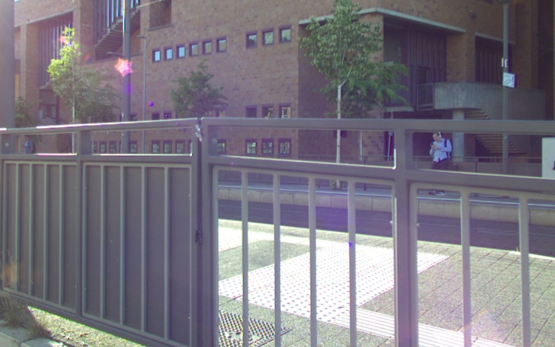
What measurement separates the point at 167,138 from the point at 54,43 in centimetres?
1816

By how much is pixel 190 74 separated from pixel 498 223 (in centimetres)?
2735

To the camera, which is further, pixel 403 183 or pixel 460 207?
pixel 403 183

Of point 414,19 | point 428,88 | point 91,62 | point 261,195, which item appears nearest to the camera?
point 261,195

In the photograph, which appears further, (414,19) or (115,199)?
(414,19)

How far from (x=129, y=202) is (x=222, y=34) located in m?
21.7

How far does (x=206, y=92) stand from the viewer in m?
34.4

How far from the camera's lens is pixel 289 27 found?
30.7m

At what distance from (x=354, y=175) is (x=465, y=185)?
2.92m

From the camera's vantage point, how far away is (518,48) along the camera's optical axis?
132 ft

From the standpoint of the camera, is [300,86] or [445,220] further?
[300,86]

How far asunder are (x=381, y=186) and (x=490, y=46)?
27075 millimetres

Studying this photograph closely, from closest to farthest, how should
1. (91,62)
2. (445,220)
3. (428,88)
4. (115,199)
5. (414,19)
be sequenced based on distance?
(445,220), (115,199), (414,19), (428,88), (91,62)

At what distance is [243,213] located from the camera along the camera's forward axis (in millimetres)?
11831

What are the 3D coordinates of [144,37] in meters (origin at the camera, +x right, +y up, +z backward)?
(-9.60, 9.51, -37.54)

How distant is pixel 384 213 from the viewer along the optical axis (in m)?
12.0

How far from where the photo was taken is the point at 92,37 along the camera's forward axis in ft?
141

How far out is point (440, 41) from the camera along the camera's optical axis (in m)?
35.1

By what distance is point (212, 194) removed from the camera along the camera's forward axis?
14691 millimetres

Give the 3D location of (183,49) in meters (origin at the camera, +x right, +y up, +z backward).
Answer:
(-6.58, 8.39, -36.69)

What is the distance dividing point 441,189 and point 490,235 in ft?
16.6

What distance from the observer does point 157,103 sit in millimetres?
36963

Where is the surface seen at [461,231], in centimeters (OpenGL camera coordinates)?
(298, -91, -946)
